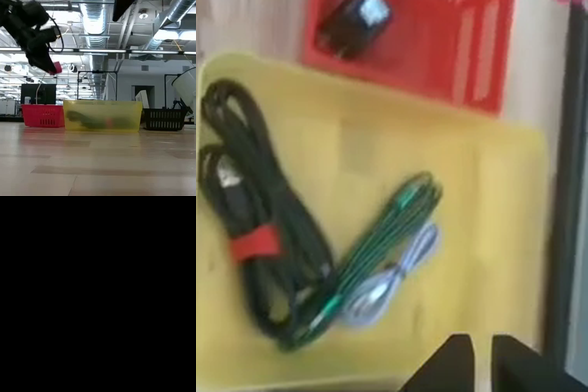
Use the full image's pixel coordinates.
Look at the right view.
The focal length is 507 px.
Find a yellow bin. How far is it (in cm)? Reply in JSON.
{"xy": [518, 233], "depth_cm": 42.0}
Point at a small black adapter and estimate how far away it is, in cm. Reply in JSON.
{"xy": [356, 19], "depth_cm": 35.4}
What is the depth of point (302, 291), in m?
0.35
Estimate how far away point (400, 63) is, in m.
0.40
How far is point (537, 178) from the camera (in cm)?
40.3
